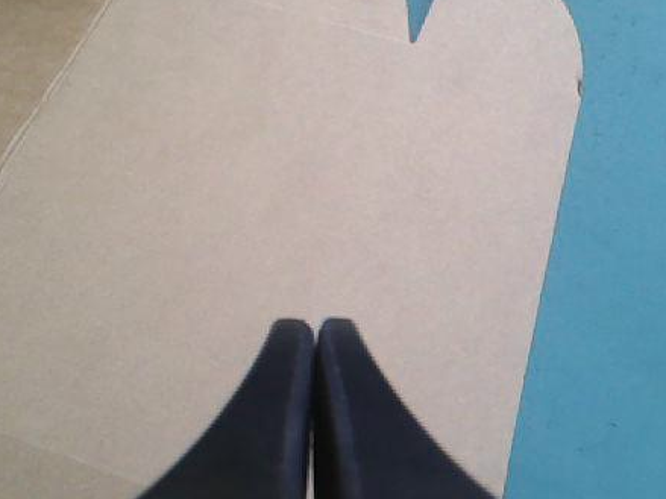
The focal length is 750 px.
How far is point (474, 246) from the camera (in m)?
0.378
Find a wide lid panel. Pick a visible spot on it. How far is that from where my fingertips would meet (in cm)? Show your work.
Where the fingertips would meet: pixel (312, 372), depth: about 12.2 cm
Wide lid panel: pixel (246, 150), depth: about 40.7 cm
Forward = object depth - fingertip depth = 40.7 - 12.2 = 28.5 cm
Right of the fingertips: about -3.3 cm
Down from the fingertips: about -4.6 cm
Distance = sqrt(forward^2 + right^2 + down^2) = sqrt(28.5^2 + (-3.3)^2 + (-4.6)^2) = 29.1 cm
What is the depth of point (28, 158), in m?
0.403
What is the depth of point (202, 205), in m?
0.388
